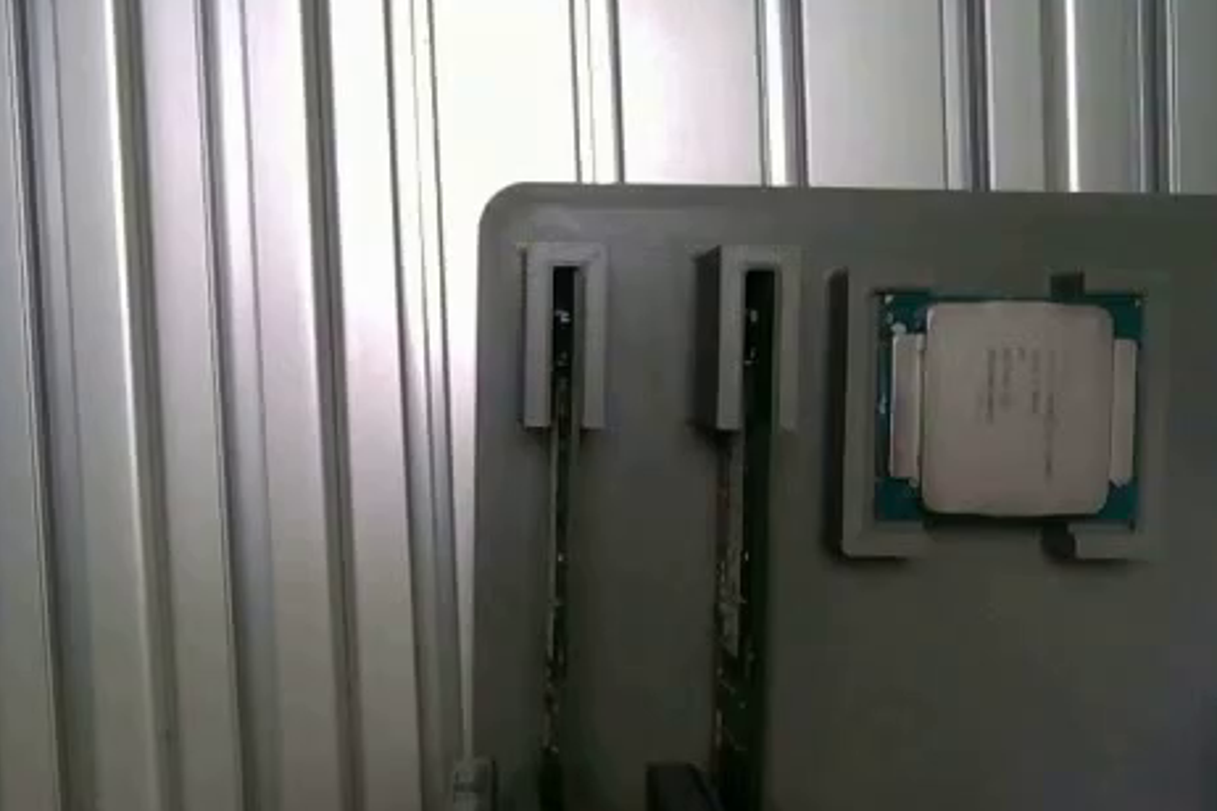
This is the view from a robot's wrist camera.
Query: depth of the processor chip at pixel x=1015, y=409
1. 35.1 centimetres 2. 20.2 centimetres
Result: 2
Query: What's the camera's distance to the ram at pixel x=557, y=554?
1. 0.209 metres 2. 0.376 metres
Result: 1
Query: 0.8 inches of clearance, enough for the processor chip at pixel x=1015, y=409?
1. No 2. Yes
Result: 1
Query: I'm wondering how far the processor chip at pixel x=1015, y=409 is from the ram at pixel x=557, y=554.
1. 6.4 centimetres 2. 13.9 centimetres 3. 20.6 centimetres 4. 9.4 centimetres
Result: 4
